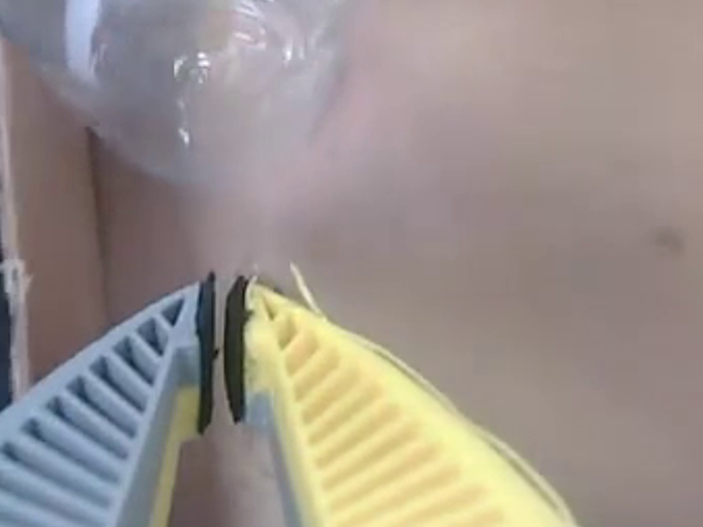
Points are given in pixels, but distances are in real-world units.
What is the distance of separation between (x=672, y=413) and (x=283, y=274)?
3.47 inches

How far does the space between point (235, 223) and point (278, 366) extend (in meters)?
0.088

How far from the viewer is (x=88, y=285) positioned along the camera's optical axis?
178 millimetres

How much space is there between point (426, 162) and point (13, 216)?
0.309ft

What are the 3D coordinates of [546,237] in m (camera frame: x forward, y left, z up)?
(0.207, -0.042, 0.006)

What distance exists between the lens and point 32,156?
15.3 centimetres

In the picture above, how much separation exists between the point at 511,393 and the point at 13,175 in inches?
4.46

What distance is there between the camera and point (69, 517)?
0.093m

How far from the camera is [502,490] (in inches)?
3.76

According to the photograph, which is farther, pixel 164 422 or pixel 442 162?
pixel 442 162

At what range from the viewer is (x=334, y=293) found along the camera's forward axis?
7.94 inches

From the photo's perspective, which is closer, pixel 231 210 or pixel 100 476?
pixel 100 476

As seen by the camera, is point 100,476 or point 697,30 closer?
point 100,476

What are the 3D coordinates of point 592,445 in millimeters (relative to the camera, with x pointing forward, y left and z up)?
(206, -51, -38)

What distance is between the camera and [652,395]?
208 mm

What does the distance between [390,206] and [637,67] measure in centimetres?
6.4

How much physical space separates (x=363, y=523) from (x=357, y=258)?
110 mm

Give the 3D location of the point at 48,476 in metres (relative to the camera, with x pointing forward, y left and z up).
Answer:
(0.098, 0.031, -0.022)

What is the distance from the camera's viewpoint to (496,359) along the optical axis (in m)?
0.205

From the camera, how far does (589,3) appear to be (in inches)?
8.29

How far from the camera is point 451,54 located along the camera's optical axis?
207 millimetres
